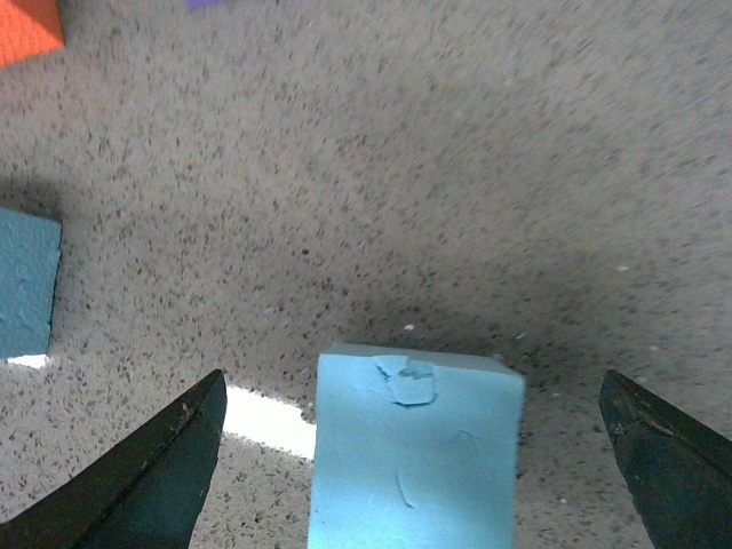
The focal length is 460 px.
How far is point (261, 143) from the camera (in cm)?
19.8
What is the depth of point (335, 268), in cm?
19.0
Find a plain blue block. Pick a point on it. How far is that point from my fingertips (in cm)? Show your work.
Where the fingertips would meet: at (402, 382), depth ≈ 10.0 cm
Plain blue block: at (418, 443), depth ≈ 12.2 cm
Ahead = object depth - fingertip depth = 12.2 - 10.0 = 2.2 cm
Right of the fingertips ≈ 0.6 cm
Down from the fingertips ≈ 2.1 cm
Total distance = √(ahead² + right² + down²) = √(2.2² + 0.6² + 2.1²) = 3.1 cm
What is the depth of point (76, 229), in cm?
20.4
